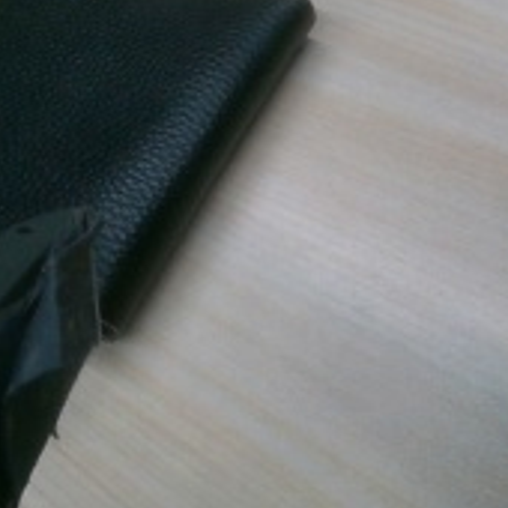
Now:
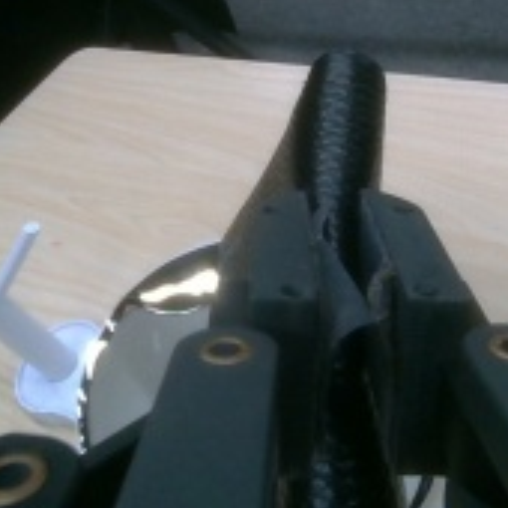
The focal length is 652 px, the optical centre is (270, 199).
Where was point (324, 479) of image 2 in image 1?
moved
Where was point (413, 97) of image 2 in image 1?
out of view
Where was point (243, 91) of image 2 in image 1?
out of view
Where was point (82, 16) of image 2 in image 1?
out of view
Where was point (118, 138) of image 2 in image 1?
out of view
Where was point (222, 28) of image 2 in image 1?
out of view
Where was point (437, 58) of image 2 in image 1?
out of view
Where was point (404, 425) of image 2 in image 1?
on the gripper
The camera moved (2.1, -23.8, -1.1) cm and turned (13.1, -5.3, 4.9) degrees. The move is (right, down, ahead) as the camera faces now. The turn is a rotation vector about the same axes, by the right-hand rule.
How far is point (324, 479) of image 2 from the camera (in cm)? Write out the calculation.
Same point in image 1: it moved, so can't triangulate
Depth by eye ≈ 8.3 cm
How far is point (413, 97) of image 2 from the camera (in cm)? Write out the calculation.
Same point in image 1: out of view, so can't triangulate
Depth by eye ≈ 43.5 cm
